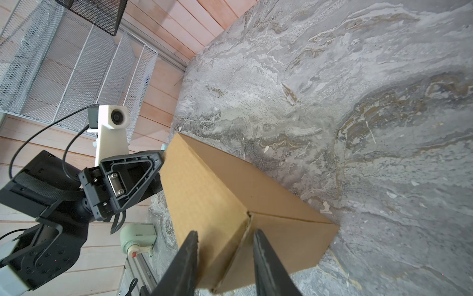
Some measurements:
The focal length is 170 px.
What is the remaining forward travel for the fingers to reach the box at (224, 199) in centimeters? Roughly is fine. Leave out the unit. 2
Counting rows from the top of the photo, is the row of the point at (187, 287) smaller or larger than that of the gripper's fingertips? larger
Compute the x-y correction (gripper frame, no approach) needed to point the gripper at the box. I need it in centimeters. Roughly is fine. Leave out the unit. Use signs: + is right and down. (0, -1)
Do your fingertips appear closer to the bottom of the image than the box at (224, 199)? yes
